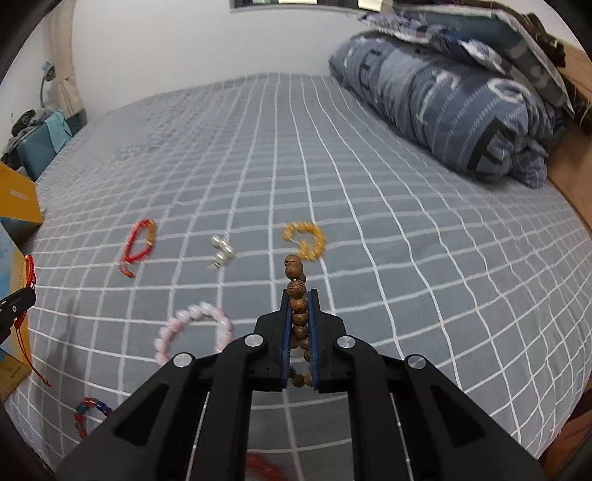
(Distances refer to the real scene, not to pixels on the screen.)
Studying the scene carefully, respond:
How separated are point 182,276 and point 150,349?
82 mm

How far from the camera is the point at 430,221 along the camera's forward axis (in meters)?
0.255

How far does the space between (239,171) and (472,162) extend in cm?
43.2

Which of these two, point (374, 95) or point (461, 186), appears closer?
point (461, 186)

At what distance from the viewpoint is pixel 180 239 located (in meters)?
0.240

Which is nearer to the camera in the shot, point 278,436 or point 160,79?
point 278,436

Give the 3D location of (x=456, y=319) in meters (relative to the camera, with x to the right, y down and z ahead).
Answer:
(0.145, 0.073, 0.171)

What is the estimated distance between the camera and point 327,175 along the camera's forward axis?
0.339 meters

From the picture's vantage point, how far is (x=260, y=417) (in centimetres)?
12.6

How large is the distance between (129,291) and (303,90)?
856 millimetres

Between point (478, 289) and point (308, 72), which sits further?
point (308, 72)

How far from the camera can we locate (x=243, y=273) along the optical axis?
0.211m

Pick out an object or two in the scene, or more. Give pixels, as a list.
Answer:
- multicoloured bead bracelet (88, 412)
- brown wooden bead bracelet (296, 289)

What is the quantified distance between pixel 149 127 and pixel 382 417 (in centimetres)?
92.4

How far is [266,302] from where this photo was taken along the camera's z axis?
0.628 ft

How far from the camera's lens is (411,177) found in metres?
0.341

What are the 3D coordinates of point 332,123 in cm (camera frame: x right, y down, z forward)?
(8.2, -32.0, 55.2)

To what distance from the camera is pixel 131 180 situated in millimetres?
357
